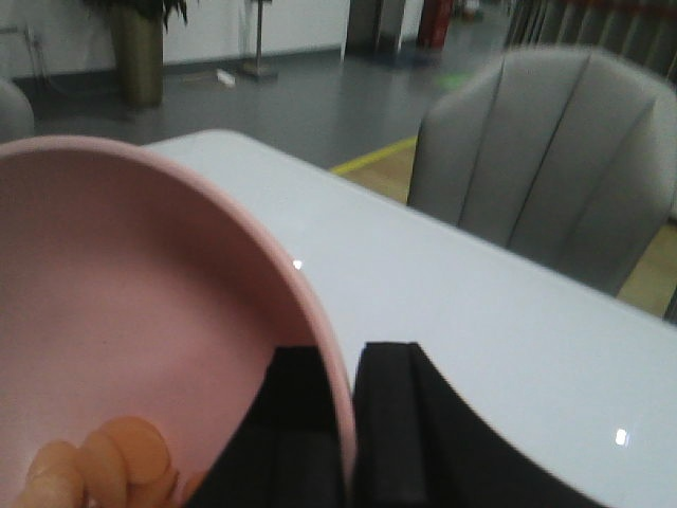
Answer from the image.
Question: Is pixel (533, 381) nearer the camera than pixel (83, 178), or is it the reverse?
Answer: Pixel (83, 178).

Question: the depth at pixel (322, 224)?
Answer: Approx. 0.655 metres.

Question: Would you say pixel (156, 434) or pixel (264, 217) is farther from the camera?
Answer: Pixel (264, 217).

Question: If I'm looking through this camera, how far away is pixel (35, 378)?
Answer: Approx. 0.155 metres.

Question: distance between pixel (264, 217) and pixel (35, 378)?
Answer: Approx. 0.504 metres.

Question: Tell me the distance between the camera and pixel (523, 427).
Answer: Approx. 0.413 metres.

